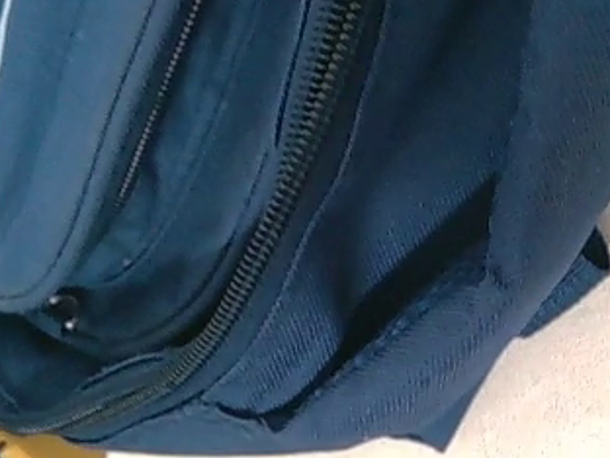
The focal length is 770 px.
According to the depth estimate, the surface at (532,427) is 7.7 inches from the camera.
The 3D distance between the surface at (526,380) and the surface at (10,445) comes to 5.2 inches.
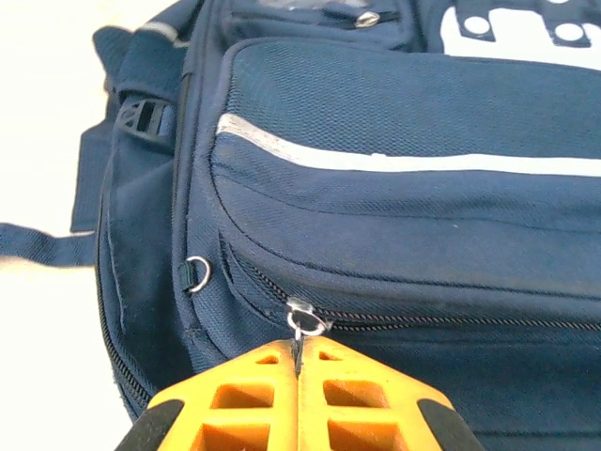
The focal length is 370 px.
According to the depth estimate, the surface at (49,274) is 7.7 inches from the camera.
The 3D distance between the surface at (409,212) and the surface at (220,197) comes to 2.5 inches.
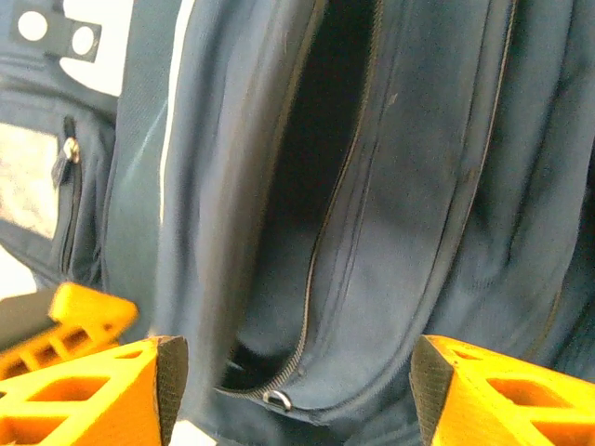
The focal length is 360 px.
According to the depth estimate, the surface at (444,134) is 4.9 inches from the camera.
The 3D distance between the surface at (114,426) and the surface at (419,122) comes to 4.7 inches.
